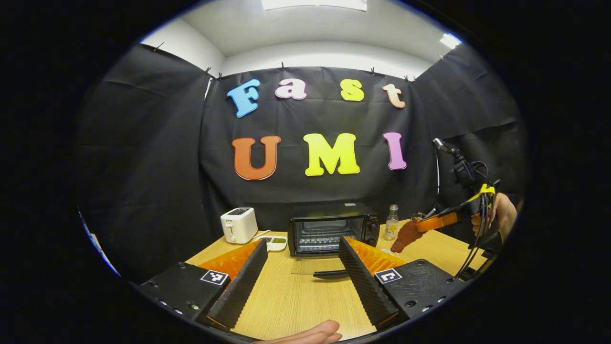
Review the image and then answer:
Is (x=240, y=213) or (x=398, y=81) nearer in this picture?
(x=240, y=213)

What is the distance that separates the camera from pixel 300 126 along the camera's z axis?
0.904 metres

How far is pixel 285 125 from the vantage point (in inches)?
35.50

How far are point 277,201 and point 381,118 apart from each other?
91.3cm

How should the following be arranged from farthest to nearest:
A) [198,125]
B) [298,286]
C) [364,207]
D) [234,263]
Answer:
1. [198,125]
2. [364,207]
3. [298,286]
4. [234,263]

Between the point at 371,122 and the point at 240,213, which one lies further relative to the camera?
the point at 371,122

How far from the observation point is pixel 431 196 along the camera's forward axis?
2.708ft

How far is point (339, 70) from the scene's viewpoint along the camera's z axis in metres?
0.893

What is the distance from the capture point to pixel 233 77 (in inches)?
33.88

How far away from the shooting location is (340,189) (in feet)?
2.809

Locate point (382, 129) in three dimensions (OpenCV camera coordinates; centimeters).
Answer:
(52.6, -34.7, 88.2)

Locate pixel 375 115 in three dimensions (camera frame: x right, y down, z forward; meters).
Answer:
(0.497, -0.463, 0.890)

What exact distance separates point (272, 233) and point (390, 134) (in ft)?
3.293

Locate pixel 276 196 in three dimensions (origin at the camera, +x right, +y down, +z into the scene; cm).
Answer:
(-15.4, 13.8, 85.6)

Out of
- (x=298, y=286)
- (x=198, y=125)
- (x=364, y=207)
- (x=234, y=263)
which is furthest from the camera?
(x=198, y=125)

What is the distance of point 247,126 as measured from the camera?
0.880 m

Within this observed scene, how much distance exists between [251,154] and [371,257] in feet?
2.909

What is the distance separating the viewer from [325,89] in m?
0.901

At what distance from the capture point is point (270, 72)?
2.912 feet

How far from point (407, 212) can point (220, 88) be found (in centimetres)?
169.3

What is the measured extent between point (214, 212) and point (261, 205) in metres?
0.342

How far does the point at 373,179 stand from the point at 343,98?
0.647m

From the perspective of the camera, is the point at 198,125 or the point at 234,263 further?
the point at 198,125
